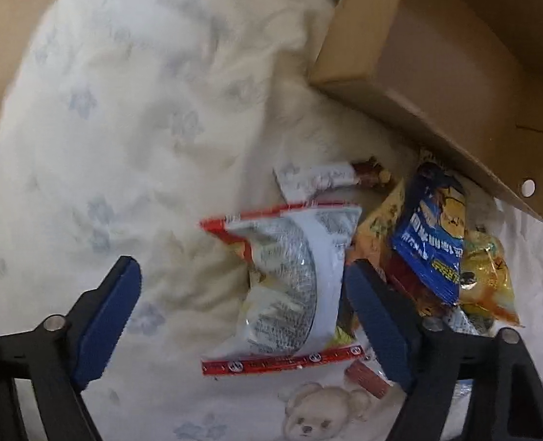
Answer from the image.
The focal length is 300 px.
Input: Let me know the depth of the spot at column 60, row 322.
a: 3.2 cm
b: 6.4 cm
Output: b
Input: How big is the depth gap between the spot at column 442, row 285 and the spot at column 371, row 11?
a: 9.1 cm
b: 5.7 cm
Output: b
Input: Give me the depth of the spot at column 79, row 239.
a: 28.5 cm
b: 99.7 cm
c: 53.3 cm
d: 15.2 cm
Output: d
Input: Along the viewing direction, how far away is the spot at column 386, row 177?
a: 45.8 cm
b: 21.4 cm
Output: b
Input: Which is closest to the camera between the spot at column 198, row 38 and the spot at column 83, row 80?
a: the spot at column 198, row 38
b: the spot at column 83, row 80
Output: b
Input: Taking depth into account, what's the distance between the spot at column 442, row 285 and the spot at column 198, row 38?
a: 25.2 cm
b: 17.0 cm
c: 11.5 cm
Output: a
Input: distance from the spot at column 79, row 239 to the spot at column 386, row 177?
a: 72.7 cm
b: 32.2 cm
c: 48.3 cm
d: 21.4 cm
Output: d
